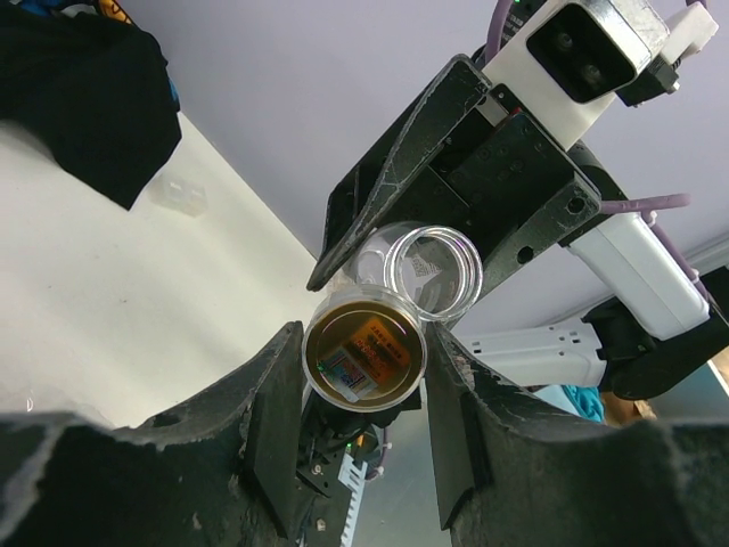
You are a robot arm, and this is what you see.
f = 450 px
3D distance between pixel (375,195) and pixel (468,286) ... 59 mm
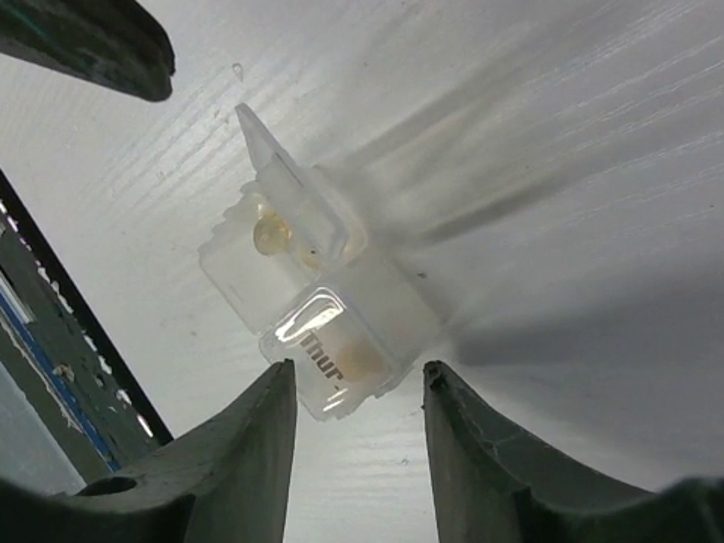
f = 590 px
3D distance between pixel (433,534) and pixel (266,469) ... 108 mm
